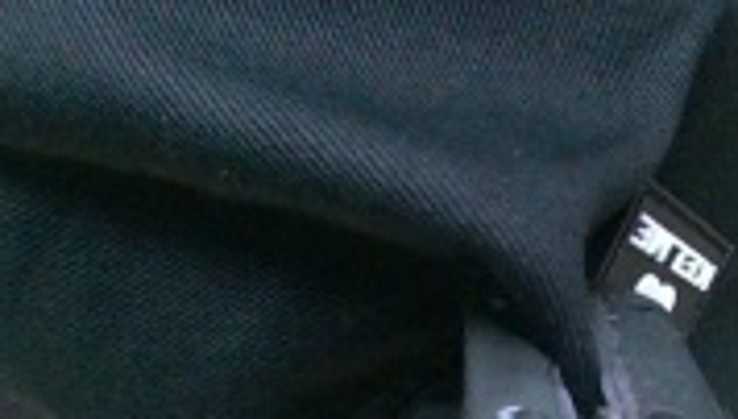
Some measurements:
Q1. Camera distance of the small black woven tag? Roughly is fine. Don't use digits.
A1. eleven centimetres

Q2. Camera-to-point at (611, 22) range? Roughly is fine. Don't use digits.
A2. nine centimetres

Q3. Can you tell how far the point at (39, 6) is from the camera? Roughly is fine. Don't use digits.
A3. eight centimetres

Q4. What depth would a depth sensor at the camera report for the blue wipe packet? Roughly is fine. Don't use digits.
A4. not found

